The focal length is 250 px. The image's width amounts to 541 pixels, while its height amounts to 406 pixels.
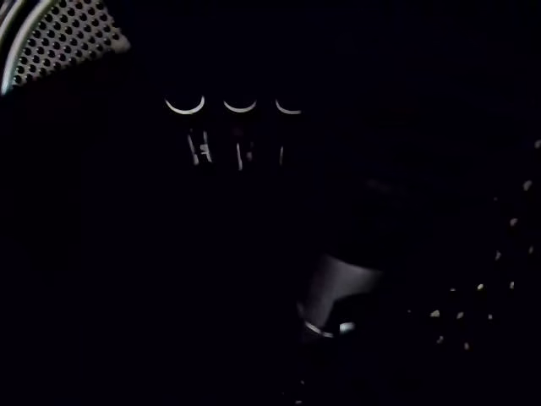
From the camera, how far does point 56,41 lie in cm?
35.3

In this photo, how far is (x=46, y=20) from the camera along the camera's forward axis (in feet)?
1.12

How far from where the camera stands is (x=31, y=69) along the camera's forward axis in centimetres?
35.5

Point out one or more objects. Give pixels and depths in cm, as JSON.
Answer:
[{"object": "perforated drum", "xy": [59, 38], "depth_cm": 35.3}]

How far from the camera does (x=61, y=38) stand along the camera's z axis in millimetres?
353

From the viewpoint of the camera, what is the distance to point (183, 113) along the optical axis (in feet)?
0.31

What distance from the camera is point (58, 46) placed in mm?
355

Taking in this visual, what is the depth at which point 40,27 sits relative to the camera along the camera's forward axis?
0.34 meters
